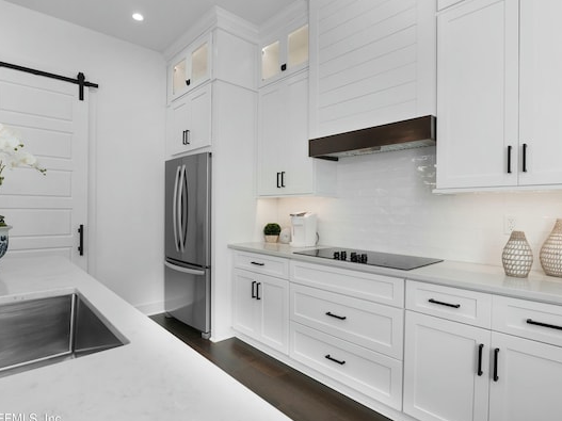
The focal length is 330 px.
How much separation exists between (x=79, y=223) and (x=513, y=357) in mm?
3499

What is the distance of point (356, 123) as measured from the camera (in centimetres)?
237

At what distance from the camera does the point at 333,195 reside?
2.90 m

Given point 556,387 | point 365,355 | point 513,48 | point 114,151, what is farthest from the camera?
point 114,151

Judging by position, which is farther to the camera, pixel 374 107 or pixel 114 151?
pixel 114 151

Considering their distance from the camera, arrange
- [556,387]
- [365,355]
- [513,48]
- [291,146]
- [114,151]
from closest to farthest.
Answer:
1. [556,387]
2. [513,48]
3. [365,355]
4. [291,146]
5. [114,151]

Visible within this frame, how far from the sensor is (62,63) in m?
3.19

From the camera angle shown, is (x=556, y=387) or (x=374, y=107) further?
(x=374, y=107)

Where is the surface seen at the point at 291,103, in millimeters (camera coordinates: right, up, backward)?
(95, 940, -2924)

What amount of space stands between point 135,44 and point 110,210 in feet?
5.95

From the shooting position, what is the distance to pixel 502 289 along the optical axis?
58.3 inches

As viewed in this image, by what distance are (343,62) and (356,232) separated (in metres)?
1.34

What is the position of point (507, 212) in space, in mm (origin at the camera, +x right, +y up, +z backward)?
(1375, -13, -1995)

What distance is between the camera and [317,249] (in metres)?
2.73

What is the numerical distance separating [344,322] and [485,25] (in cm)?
189

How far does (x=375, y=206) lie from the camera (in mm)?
2643

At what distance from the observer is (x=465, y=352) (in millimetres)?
1608

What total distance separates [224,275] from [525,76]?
2.61m

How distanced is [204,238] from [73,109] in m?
1.78

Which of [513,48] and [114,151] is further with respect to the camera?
[114,151]

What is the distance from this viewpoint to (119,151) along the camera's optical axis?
3.52 meters

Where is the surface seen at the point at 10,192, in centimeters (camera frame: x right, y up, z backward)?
(-234, 16, -290)

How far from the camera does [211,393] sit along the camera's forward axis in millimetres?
572
